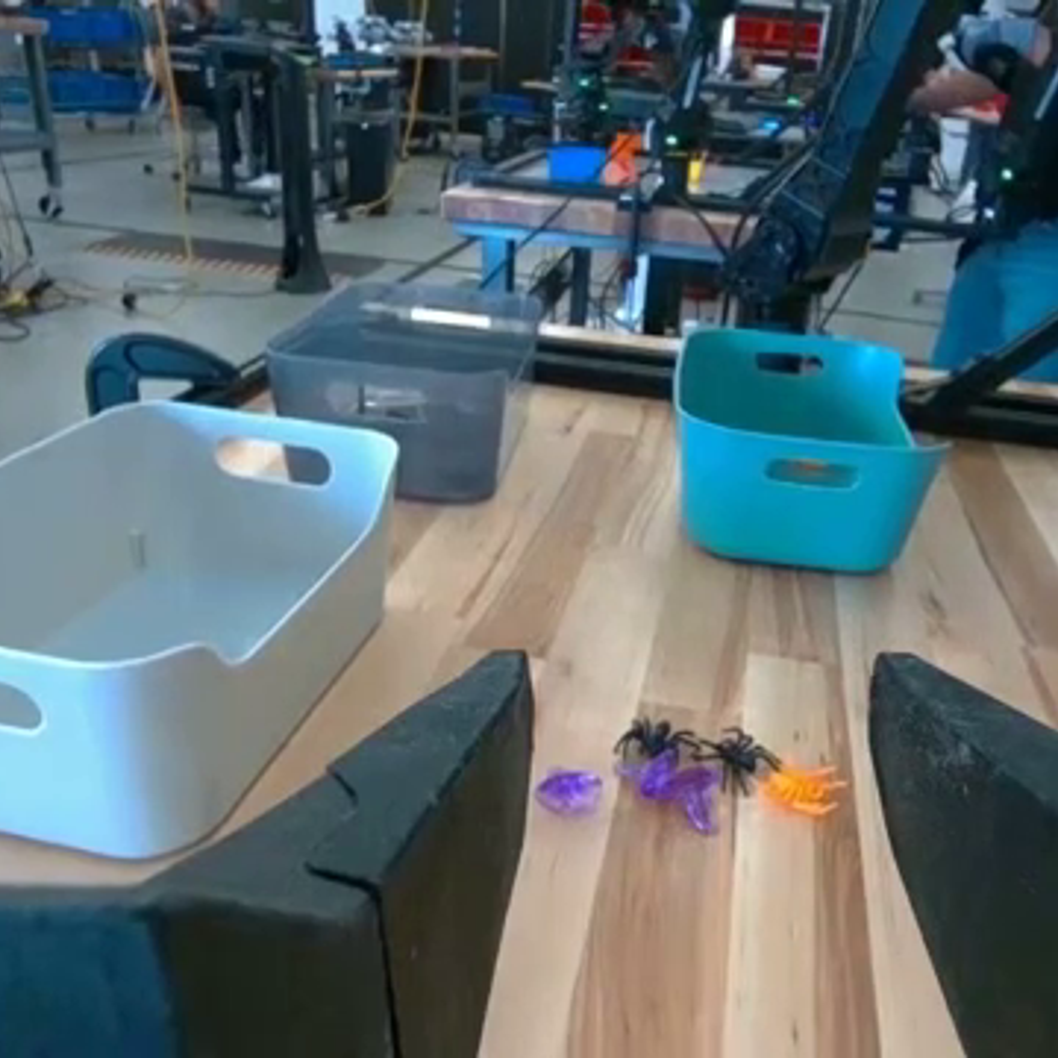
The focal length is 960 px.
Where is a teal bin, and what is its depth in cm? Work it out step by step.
Pixel: (809, 471)
Endpoints: (684, 438), (938, 467)
Size in pixels = √((938 − 684)² + (467 − 438)²) = 256 px
Actual size ≈ 12.7 cm
Distance from the camera = focal length × actual size / size in pixels = 960 × 12.7 / 256 = 47.6 cm
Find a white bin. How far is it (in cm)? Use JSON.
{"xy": [77, 633], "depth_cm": 40.5}
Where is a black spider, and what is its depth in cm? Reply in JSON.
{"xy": [739, 750], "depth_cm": 37.3}
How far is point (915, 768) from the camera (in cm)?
9.2
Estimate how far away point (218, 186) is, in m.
5.072
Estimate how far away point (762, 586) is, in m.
0.497
